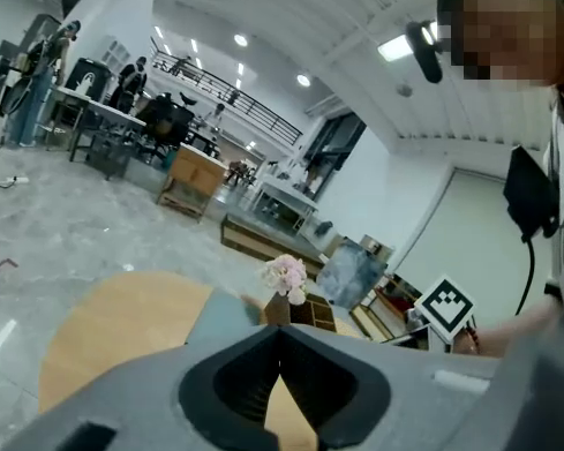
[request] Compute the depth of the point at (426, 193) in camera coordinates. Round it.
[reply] 203 centimeters
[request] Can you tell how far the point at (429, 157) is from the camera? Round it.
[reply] 210 centimeters
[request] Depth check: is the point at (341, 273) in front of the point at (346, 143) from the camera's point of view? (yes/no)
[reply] yes
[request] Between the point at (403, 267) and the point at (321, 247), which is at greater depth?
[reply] the point at (321, 247)
